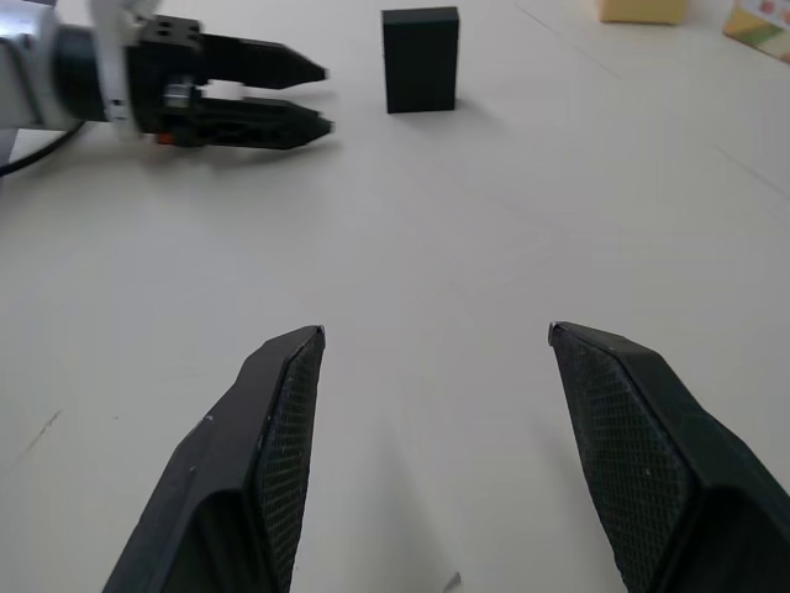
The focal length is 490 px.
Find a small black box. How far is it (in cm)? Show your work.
Position in the image: (421, 36)
Endpoints: (385, 62), (457, 58)
Size in the image = √((457 - 385)² + (62 - 58)²) = 72 px
Physical size ≈ 4.3 cm
Distance from the camera = focal length × physical size / size in the image = 490 × 4.3 / 72 = 29.3 cm
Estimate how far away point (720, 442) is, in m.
0.06
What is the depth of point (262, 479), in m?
0.06
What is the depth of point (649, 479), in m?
0.07
